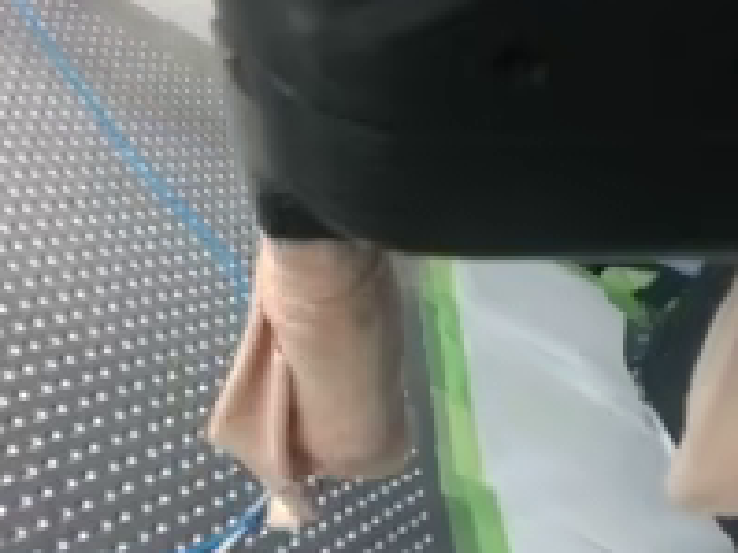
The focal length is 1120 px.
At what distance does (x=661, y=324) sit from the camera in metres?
1.165

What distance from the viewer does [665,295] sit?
126.2cm

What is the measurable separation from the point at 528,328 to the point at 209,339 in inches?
15.55

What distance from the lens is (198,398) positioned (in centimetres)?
68.2

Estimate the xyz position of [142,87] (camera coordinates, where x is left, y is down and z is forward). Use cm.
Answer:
(17.7, -14.8, 93.4)

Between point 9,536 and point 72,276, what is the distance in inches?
8.03

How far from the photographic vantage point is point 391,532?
69.0cm

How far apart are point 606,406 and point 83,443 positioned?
559mm

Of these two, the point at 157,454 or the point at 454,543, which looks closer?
the point at 157,454

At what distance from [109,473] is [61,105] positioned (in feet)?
1.116

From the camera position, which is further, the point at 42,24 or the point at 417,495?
the point at 42,24

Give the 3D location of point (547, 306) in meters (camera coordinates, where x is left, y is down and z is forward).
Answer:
(-0.175, 0.029, 1.102)

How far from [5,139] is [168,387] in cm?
21.3

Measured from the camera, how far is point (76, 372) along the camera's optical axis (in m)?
0.642

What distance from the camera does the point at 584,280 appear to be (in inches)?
47.88

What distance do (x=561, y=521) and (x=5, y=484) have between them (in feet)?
1.373

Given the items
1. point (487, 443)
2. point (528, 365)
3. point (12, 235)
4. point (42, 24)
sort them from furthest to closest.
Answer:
point (528, 365), point (42, 24), point (487, 443), point (12, 235)

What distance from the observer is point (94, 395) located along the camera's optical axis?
63.6 centimetres

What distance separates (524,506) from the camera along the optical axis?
0.805m

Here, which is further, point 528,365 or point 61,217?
point 528,365

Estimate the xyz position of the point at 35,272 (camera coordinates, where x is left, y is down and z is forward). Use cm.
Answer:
(19.3, -0.1, 68.7)

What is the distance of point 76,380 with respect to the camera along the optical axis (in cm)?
63.7

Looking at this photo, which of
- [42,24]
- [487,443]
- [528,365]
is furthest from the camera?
[528,365]
